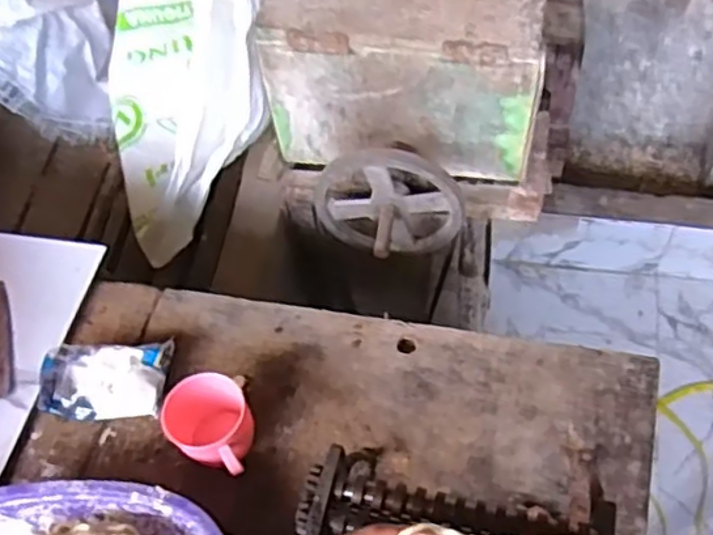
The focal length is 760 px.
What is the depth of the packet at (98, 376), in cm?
76.2
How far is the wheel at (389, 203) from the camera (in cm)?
102.3
